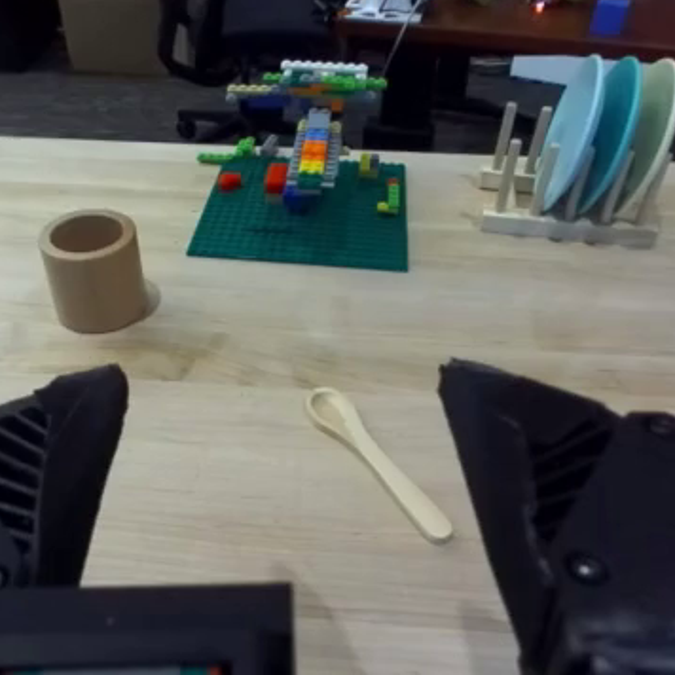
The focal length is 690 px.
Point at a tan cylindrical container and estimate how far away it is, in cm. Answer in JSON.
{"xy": [88, 239], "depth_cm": 44.5}
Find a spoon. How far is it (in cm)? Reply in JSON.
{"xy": [332, 412], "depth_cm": 38.5}
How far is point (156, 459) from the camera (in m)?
0.363
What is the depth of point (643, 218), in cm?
51.5
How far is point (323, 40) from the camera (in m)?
1.983
